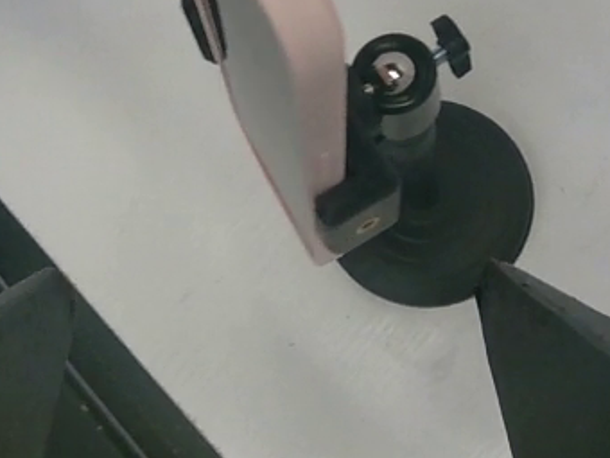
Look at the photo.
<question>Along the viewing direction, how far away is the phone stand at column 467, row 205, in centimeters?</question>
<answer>36.0 centimeters.</answer>
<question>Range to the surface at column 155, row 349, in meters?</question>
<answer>0.395 meters.</answer>
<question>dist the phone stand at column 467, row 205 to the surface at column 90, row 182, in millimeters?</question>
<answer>224 millimeters.</answer>
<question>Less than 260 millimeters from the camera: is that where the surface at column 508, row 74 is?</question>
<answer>No.</answer>
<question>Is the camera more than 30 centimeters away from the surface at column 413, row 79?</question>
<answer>No.</answer>
